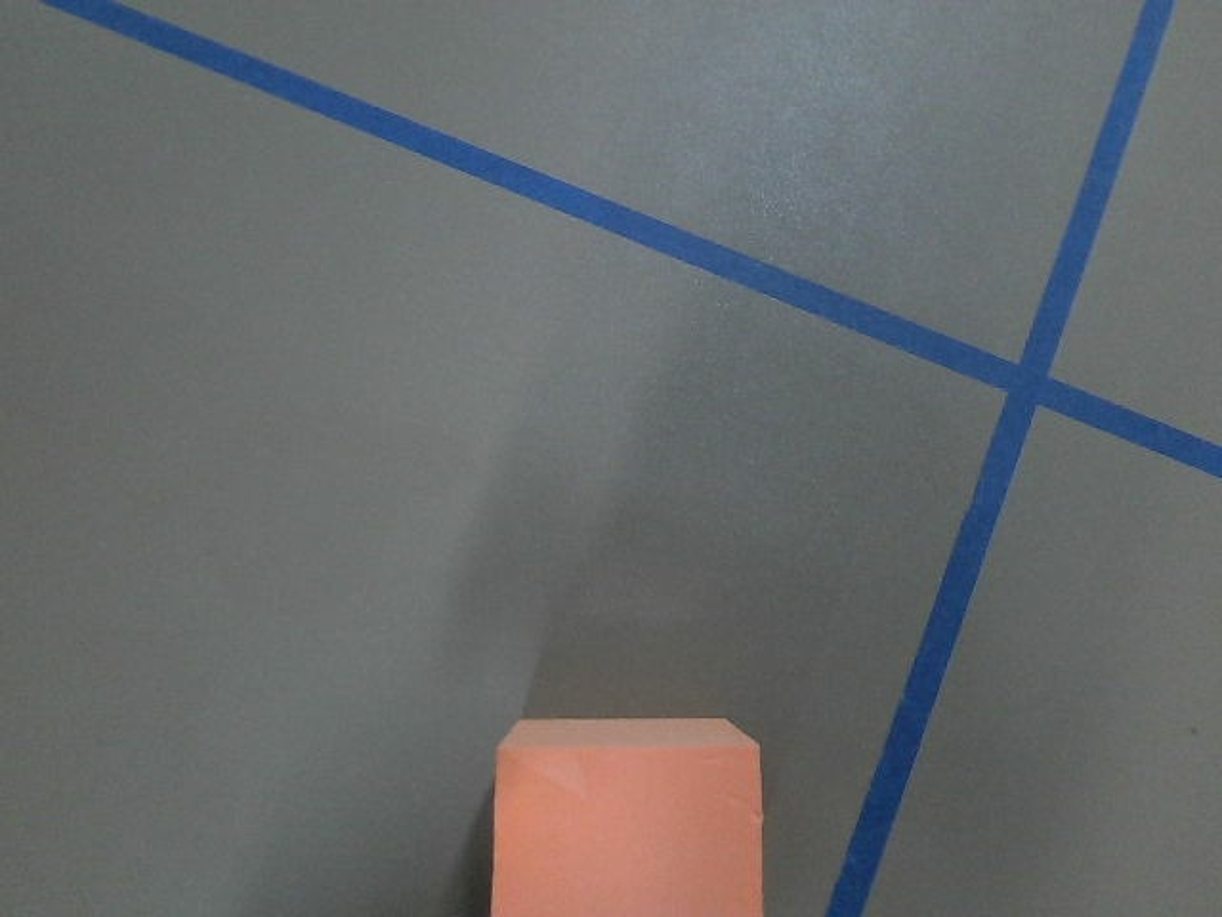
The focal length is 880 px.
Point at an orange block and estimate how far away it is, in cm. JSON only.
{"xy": [625, 816], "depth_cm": 20.4}
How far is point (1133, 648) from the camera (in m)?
0.274
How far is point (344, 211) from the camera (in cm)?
29.4
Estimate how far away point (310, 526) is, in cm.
27.5
